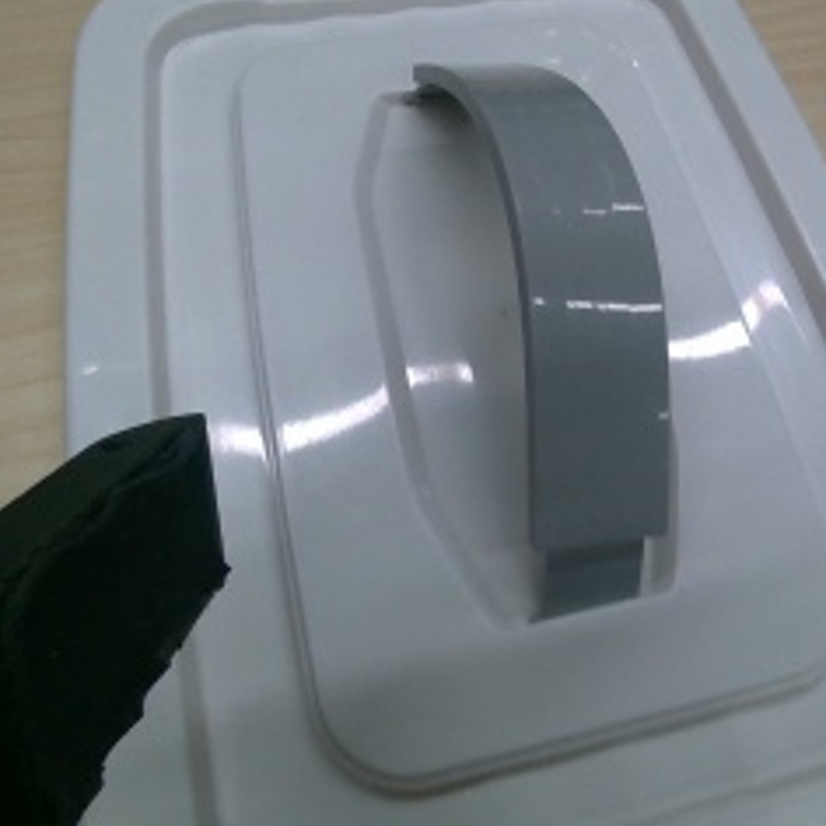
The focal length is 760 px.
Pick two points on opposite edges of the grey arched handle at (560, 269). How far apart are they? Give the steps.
Actual size ≈ 9.9 cm
Edge pixels: (515, 71), (635, 593)
Size in pixels = √((635 − 515)² + (593 − 71)²) = 536 px
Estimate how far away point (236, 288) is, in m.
0.160
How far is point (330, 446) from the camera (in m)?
0.143
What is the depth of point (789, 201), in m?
0.178
